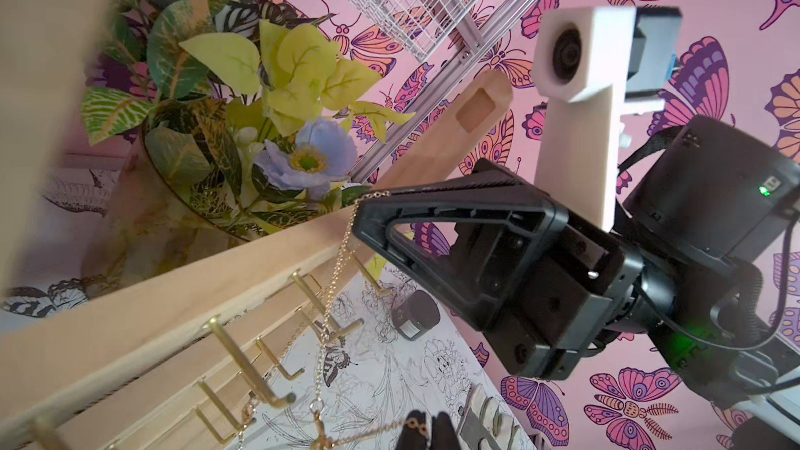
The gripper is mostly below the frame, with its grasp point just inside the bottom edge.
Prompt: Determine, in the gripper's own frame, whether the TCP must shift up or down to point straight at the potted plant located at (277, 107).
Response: up

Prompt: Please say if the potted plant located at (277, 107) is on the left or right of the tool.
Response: left

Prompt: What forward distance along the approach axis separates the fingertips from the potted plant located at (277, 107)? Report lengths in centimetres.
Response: 17.9

